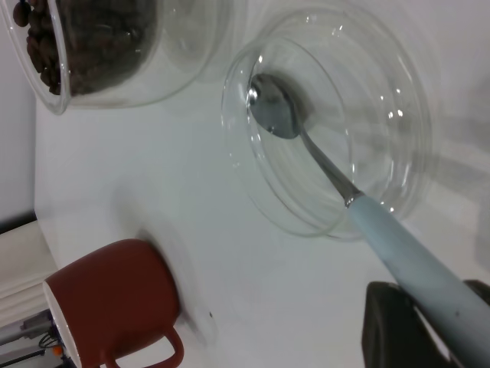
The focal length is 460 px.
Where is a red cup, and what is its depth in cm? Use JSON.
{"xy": [112, 300], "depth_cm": 36.0}
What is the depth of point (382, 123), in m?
0.164
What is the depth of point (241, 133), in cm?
23.8
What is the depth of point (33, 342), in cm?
198.9
